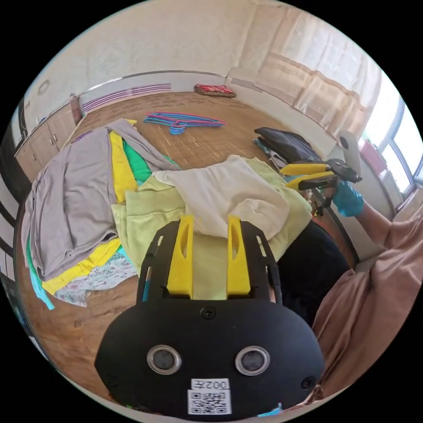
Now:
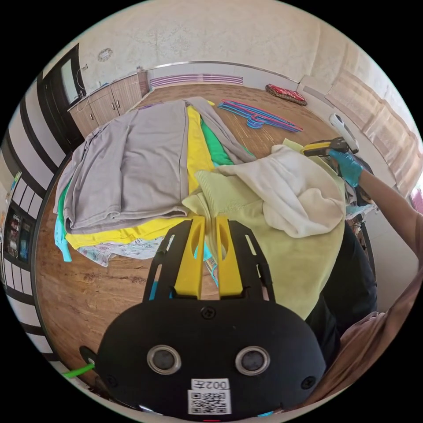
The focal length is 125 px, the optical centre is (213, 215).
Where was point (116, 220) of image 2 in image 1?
[72, 256]
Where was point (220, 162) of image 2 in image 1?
[143, 179]
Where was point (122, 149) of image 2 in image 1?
[62, 190]
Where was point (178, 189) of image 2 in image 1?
[111, 214]
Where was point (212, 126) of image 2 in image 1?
[134, 145]
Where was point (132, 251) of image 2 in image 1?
[99, 282]
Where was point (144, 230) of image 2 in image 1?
[95, 258]
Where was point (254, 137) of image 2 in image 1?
[176, 143]
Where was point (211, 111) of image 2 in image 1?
[132, 131]
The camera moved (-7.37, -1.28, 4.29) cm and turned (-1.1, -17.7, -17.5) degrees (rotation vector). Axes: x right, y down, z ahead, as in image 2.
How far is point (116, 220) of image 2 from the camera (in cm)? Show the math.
Same point in image 1: (72, 256)
Lens distortion: too large to triangulate
Depth ≈ 23.1 cm
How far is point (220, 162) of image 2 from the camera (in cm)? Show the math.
Same point in image 1: (143, 179)
Lens distortion: too large to triangulate
Depth ≈ 29.7 cm
